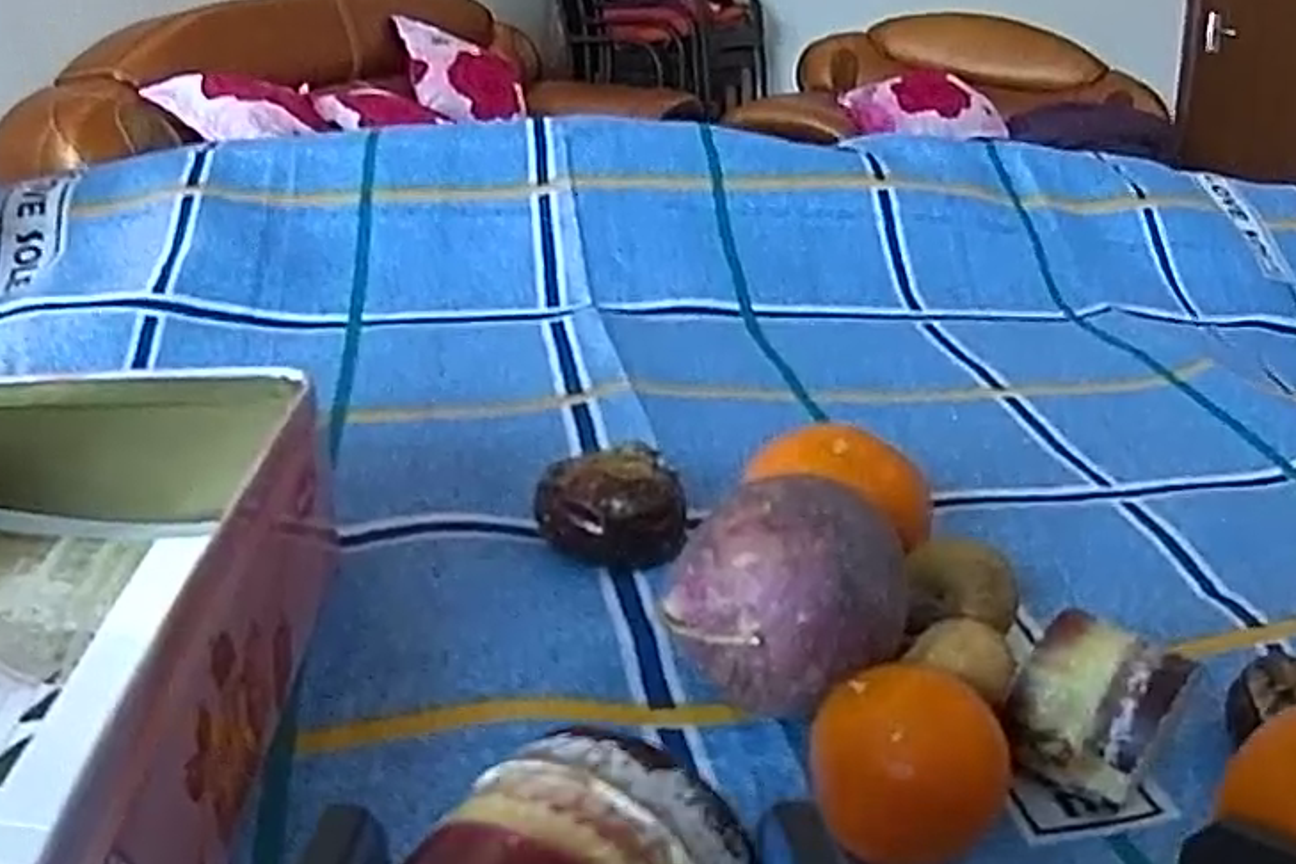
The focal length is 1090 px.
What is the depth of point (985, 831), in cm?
17.0
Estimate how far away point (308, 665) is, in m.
0.231
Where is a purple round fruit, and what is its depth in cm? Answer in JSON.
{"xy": [781, 598], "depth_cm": 19.2}
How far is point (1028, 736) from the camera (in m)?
0.188
